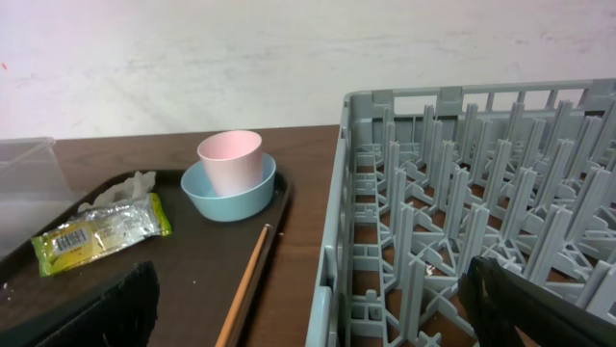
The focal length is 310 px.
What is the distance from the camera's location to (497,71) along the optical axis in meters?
0.536

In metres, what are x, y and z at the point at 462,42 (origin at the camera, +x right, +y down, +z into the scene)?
(0.264, -0.217, 0.521)

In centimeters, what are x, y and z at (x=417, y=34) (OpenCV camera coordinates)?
(18.8, -23.1, 52.1)

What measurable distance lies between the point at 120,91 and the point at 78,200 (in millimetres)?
275

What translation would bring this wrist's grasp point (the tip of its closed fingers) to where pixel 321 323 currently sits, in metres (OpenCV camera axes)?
(0.008, 0.039, 0.058)

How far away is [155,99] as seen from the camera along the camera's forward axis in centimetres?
62.4

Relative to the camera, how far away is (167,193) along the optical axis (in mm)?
453

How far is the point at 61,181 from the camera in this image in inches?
16.72

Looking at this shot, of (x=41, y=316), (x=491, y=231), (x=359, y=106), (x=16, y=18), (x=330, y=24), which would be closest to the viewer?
(x=41, y=316)

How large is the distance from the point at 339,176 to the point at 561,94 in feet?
1.248

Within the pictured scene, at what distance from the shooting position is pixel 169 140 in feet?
2.061

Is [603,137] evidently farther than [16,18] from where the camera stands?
No

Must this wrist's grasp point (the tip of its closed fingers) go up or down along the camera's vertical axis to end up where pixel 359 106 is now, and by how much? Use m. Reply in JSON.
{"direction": "up", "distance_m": 0.132}

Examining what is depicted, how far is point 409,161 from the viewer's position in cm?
43.8

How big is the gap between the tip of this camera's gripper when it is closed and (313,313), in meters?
0.073

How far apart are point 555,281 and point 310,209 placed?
0.810ft

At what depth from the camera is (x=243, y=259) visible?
0.324 m

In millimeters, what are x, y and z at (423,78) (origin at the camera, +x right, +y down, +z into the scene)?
(211, -166, 554)

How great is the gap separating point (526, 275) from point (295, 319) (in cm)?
19.1

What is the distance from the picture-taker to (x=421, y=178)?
0.399 meters

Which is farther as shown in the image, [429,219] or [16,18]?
[16,18]

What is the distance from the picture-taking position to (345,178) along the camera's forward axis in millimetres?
282

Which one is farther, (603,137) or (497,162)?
(603,137)

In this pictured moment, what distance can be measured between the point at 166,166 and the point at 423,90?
0.428 meters

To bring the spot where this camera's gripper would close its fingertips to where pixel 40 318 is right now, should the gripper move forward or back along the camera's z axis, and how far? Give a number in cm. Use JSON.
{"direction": "back", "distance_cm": 3.4}

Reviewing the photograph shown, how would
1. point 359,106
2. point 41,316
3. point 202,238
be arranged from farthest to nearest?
point 359,106 > point 202,238 > point 41,316

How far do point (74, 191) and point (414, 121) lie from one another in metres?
0.534
